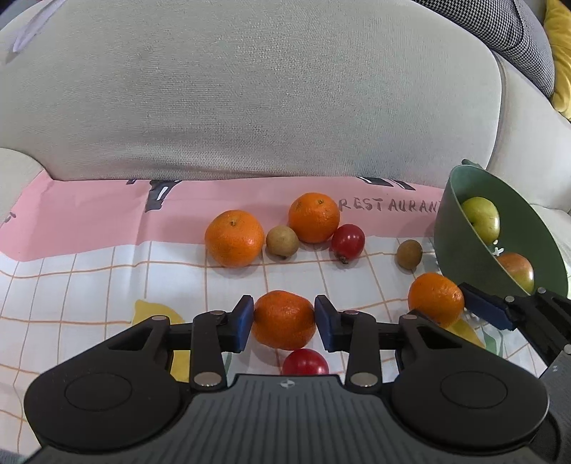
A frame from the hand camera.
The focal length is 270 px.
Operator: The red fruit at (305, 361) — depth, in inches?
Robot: approx. 5.7 inches
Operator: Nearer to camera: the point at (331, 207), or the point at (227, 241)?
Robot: the point at (227, 241)
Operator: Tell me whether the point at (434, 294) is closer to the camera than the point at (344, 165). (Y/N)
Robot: Y
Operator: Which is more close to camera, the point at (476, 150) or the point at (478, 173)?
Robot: the point at (478, 173)
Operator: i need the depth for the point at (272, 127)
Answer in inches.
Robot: approx. 11.5 inches
